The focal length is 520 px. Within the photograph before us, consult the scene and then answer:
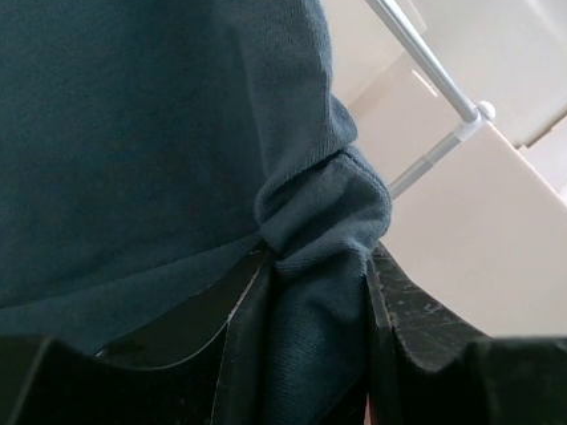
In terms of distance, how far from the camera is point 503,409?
3.1 cm

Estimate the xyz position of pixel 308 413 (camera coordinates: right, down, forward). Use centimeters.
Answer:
(0.6, 4.3, 11.2)

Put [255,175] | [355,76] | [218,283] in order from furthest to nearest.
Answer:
[355,76] > [255,175] > [218,283]

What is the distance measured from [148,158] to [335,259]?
0.075 meters

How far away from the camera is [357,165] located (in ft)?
0.410

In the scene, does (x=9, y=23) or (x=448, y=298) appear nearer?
(x=9, y=23)

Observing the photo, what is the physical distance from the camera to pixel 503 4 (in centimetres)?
96.9

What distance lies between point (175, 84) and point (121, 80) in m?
0.017

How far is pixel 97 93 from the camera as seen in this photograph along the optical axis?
0.163 m

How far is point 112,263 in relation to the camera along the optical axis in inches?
6.73

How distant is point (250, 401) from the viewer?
0.314ft

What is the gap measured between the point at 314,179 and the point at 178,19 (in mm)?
68

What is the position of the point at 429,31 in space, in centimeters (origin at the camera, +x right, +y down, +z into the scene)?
(27.2, -33.8, 93.1)

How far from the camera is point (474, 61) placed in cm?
107.2

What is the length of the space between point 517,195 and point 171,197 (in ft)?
2.493

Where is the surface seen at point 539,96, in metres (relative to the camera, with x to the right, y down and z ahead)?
(0.701, -0.318, 1.340)

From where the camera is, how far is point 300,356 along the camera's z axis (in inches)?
4.47

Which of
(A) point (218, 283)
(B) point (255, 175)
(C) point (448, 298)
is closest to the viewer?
(A) point (218, 283)

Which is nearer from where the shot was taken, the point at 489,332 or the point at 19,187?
the point at 19,187

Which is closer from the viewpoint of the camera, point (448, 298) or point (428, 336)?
point (428, 336)

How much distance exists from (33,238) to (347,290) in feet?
0.357

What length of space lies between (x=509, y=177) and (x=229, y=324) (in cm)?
82.6

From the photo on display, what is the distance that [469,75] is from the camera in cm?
110.5
